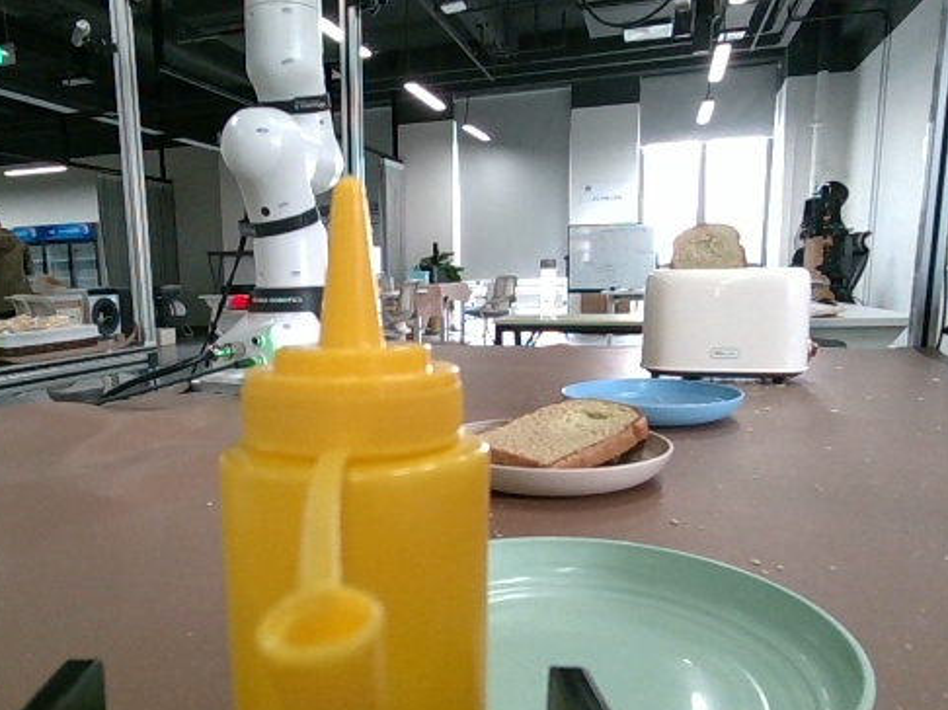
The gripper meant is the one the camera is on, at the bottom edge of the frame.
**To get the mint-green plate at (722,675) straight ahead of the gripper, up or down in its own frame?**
down

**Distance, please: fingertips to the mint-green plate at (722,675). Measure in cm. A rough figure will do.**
20

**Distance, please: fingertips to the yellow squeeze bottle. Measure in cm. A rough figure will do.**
7

